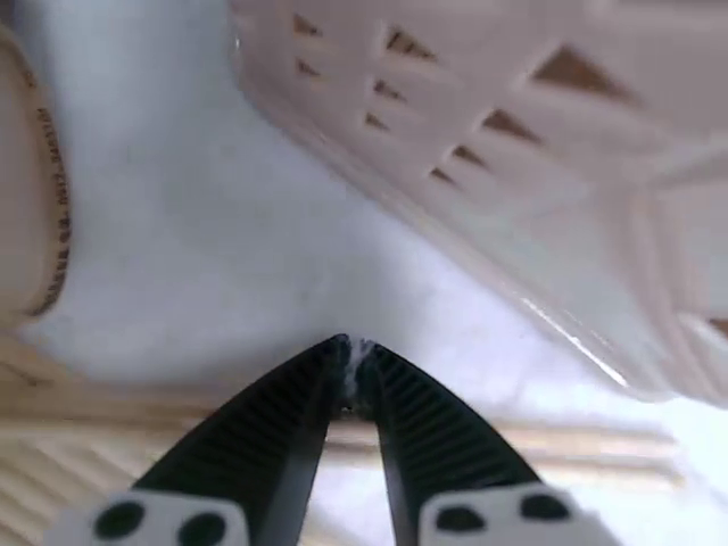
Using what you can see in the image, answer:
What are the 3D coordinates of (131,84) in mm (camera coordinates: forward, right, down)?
(120, -57, -44)

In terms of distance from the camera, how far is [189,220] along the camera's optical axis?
0.122 m

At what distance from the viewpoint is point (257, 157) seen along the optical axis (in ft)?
0.406

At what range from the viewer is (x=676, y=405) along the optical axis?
0.444ft

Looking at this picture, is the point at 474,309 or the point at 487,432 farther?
the point at 474,309

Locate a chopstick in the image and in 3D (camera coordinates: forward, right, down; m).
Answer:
[592,437], at (0.133, 0.056, 0.042)

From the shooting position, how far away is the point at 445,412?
0.331 ft

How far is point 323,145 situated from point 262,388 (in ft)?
0.193

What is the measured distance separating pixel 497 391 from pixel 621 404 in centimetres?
3.3

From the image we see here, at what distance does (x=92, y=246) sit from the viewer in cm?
12.0

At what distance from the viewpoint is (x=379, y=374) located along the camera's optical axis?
113 mm

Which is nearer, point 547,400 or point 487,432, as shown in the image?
point 487,432

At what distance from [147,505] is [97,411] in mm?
56

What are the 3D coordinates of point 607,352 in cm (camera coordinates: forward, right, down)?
(13.2, 6.0, 2.0)

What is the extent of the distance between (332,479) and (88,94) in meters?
0.108

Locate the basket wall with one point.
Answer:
[512,171]

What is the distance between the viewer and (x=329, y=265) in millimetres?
126

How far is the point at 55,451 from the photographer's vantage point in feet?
0.396
